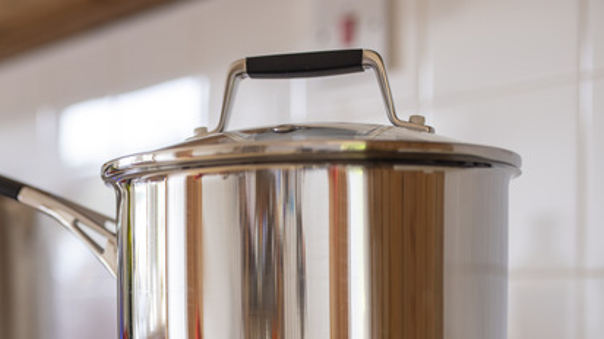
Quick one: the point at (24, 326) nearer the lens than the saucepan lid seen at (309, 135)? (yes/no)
No.
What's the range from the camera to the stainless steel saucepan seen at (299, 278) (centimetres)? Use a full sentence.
From the viewpoint of this photo, the stainless steel saucepan seen at (299, 278) is 70.2 centimetres away.
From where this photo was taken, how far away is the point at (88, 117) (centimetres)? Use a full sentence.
The distance between the lens and the point at (88, 117) is 142.3 centimetres.
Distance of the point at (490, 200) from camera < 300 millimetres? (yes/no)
No.
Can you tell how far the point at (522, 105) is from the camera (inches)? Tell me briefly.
The depth of the point at (522, 105) is 39.9 inches.
